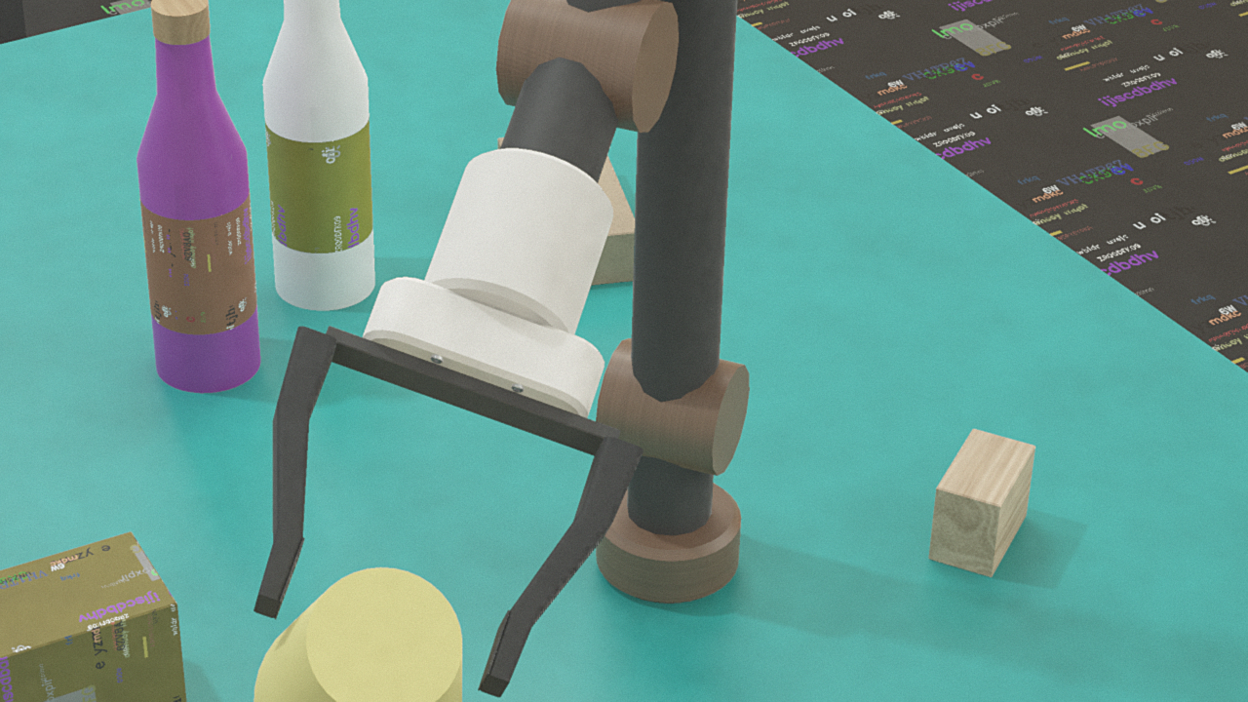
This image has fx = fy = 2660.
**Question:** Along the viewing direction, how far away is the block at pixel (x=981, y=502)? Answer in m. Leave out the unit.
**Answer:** 1.37

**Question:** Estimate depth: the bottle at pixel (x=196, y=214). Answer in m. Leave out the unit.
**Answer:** 1.45

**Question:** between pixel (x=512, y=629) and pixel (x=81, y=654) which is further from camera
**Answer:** pixel (x=81, y=654)

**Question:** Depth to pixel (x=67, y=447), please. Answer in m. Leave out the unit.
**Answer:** 1.47

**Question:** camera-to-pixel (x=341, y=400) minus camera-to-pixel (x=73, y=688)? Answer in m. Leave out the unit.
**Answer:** 0.27

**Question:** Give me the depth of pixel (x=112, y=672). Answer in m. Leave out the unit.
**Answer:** 1.25

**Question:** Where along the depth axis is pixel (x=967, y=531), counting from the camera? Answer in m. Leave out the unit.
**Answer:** 1.38

